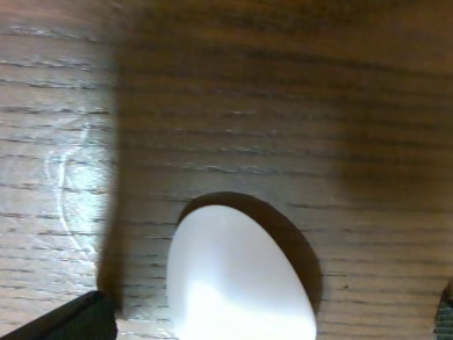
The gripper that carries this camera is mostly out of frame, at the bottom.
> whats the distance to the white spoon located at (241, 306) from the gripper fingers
~1.0 cm.
